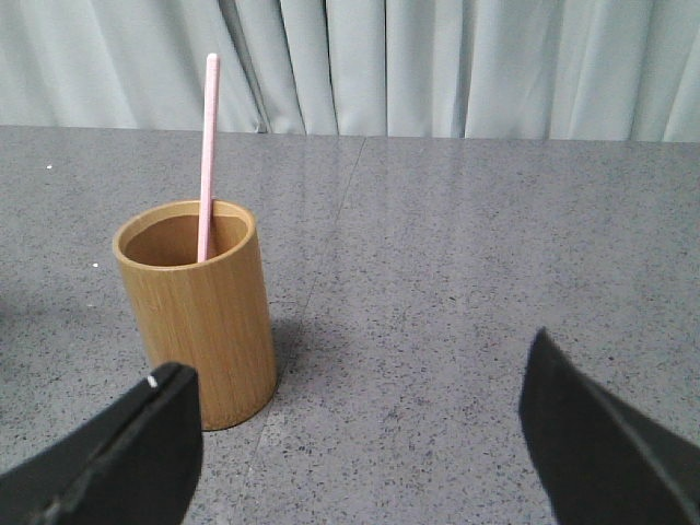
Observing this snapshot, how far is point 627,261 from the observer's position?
497 mm

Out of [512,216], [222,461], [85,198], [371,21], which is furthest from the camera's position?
[371,21]

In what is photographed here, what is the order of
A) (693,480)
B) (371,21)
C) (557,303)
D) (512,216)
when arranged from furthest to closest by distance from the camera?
(371,21) → (512,216) → (557,303) → (693,480)

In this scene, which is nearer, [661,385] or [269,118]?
[661,385]

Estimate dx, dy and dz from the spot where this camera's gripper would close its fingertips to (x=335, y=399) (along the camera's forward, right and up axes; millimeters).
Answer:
(258, -11, -72)

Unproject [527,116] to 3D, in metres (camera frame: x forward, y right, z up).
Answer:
(0.731, 0.245, 0.180)

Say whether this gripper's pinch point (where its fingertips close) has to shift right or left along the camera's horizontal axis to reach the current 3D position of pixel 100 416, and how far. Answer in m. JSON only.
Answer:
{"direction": "left", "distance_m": 0.044}

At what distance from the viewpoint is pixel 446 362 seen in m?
0.400

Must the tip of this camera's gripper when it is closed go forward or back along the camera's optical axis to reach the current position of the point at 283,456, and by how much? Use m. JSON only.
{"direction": "forward", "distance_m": 0.222}

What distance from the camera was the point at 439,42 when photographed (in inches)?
27.73

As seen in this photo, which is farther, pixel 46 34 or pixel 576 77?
pixel 46 34

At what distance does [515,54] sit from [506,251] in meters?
0.309

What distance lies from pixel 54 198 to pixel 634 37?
0.719 m

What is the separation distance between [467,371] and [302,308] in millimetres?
147

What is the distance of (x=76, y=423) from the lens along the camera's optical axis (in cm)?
36.5

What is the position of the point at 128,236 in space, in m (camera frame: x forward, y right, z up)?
(0.324, -0.131, 0.008)

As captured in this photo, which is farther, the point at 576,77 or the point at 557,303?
the point at 576,77

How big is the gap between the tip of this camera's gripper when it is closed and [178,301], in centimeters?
20.5

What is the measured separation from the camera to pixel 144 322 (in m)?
0.315

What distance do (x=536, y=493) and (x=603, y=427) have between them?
265 millimetres

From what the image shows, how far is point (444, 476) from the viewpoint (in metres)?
0.324

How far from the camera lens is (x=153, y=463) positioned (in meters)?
0.093

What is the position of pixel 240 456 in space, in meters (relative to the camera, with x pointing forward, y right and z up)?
(0.340, -0.067, -0.130)

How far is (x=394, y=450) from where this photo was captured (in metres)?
0.339

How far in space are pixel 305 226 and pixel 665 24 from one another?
49.4 cm

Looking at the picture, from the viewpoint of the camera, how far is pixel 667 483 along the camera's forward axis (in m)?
0.067

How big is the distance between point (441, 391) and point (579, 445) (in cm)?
29.7
